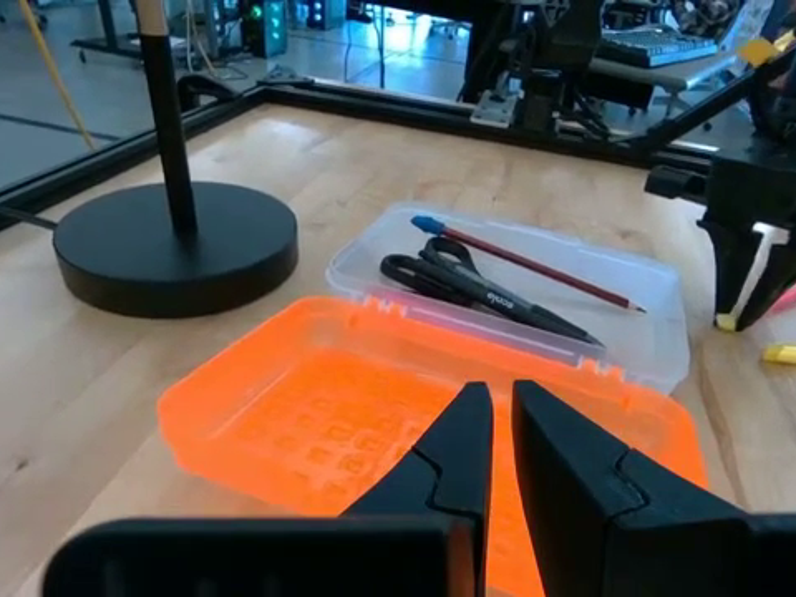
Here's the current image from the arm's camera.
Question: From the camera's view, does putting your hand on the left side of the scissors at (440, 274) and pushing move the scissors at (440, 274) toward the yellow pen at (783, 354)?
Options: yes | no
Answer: yes

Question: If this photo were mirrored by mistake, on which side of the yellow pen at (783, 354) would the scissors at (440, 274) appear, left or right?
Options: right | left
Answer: right

